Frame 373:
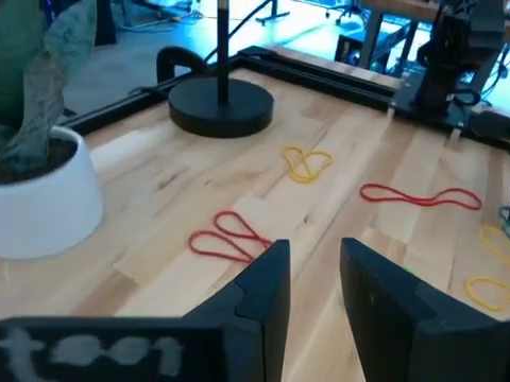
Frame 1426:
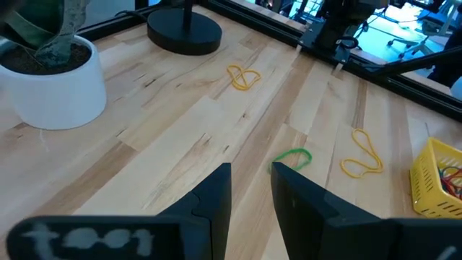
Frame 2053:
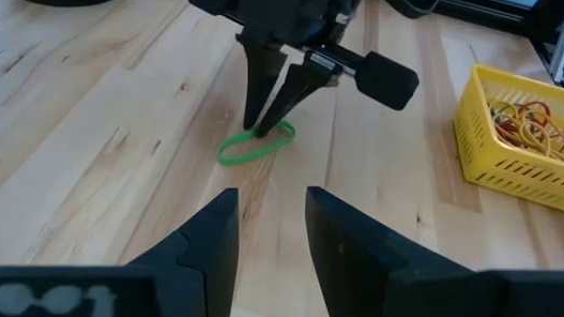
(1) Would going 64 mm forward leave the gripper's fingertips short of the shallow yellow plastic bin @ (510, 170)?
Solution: yep
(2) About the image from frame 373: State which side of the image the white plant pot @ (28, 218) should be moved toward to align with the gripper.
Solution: right
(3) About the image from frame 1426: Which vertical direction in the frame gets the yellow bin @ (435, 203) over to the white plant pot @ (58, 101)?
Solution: up
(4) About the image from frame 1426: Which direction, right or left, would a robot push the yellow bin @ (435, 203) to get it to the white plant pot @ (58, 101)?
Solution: left
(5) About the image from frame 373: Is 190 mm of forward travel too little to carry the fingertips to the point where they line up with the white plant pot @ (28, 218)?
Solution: nope
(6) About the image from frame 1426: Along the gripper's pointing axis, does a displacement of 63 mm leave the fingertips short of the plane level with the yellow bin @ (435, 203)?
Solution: yep
